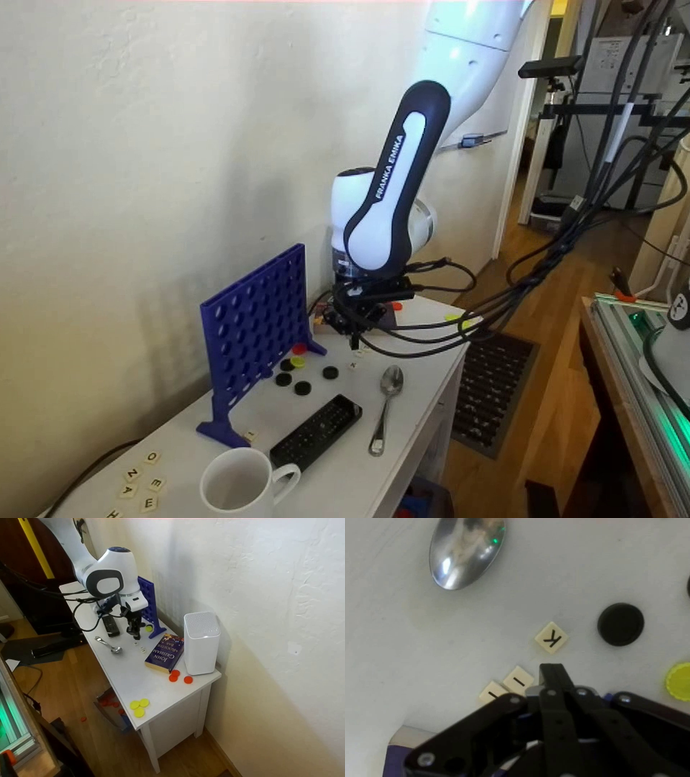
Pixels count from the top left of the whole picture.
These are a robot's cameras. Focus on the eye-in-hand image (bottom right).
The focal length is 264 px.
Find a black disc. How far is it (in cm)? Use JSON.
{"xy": [621, 625], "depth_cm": 19.0}
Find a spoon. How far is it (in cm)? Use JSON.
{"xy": [466, 553], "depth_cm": 15.8}
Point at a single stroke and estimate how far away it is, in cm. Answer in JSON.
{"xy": [518, 680], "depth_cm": 20.9}
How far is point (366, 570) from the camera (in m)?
0.183
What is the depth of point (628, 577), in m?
0.184
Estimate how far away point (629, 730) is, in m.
0.094
